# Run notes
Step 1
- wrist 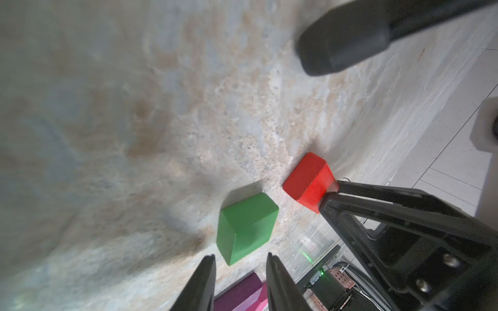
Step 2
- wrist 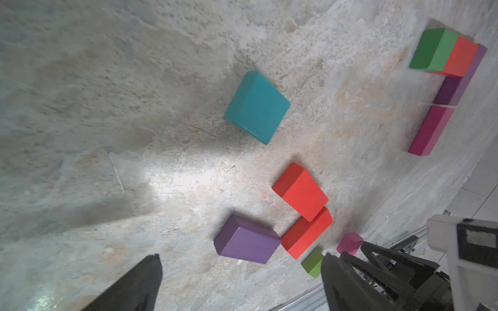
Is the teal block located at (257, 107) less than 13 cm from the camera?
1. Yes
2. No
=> 1.
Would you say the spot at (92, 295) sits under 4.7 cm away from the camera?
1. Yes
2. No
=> 2.
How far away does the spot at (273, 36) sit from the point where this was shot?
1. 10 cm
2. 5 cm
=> 1.
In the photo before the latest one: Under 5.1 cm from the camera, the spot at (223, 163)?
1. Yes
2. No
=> 2.
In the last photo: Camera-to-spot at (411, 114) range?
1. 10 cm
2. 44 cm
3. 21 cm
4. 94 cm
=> 3.
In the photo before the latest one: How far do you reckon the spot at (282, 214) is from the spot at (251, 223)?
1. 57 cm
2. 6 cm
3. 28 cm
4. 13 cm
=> 2.
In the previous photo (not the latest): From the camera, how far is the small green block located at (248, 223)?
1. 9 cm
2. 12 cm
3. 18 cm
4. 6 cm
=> 1.
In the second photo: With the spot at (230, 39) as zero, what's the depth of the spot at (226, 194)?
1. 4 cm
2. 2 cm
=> 1.
